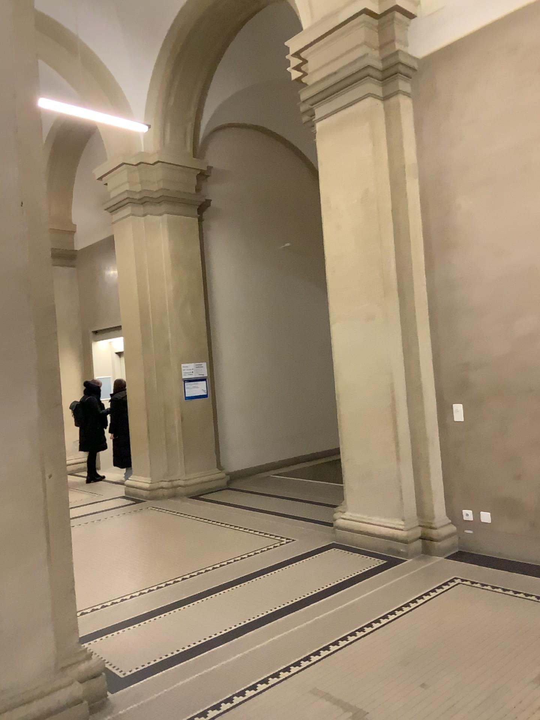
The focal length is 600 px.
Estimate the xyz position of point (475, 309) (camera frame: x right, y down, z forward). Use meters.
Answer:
(1.68, -0.35, 4.87)

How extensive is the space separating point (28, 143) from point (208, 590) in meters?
3.27

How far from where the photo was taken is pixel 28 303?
2.94 meters

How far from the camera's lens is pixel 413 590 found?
4164 mm

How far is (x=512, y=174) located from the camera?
15.2 ft

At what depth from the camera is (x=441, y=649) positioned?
3322mm

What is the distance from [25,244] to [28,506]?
4.16ft

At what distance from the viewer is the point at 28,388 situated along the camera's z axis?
114 inches

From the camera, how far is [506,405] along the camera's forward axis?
470 centimetres

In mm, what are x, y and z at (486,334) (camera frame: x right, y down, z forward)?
(1752, -140, 4809)

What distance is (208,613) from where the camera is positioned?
13.3 ft

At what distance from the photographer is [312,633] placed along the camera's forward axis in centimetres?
364

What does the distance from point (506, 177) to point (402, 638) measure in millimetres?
3431

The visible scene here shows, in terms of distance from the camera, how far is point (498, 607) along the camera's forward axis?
3.81 m

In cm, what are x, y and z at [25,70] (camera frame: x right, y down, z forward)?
(-126, -146, 310)

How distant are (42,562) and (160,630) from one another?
4.16 feet

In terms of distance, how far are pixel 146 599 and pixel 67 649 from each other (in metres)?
1.42
